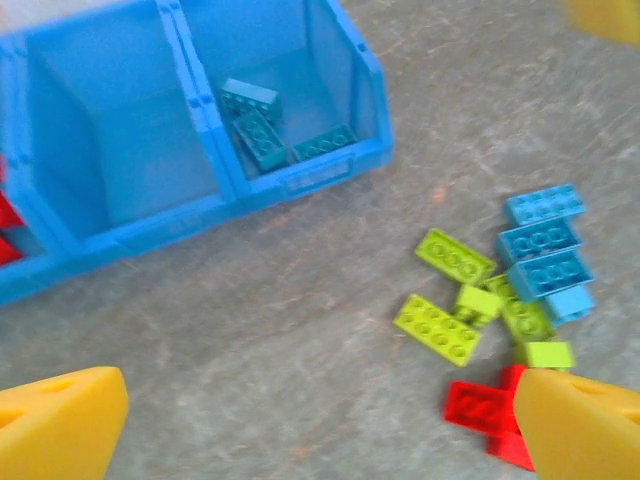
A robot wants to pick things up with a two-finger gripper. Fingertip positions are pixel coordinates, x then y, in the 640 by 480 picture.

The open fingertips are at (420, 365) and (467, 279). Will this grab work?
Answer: Yes

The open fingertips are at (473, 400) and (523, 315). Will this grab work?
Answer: No

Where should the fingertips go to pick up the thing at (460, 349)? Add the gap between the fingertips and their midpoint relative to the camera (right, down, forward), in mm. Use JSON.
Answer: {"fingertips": [[423, 363], [475, 284]], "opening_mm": 86, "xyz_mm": [117, 70, 338]}

